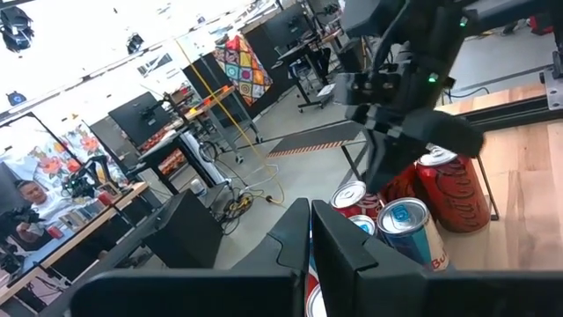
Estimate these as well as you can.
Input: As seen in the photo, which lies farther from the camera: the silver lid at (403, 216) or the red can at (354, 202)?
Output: the red can
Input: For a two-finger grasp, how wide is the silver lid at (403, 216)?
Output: 5.1 centimeters
